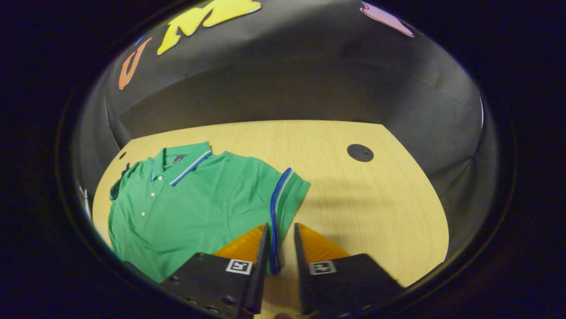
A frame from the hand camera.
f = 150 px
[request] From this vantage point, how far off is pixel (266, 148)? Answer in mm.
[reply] Maybe 253 mm.
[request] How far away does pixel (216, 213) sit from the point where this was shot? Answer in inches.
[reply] Close to 6.0 in.
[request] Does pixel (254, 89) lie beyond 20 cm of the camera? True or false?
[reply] True.
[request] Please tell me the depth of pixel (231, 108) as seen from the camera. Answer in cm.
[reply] It's roughly 31.4 cm from the lens.
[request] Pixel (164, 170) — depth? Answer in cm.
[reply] That's 21.8 cm.
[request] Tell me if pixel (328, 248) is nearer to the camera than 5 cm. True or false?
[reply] False.
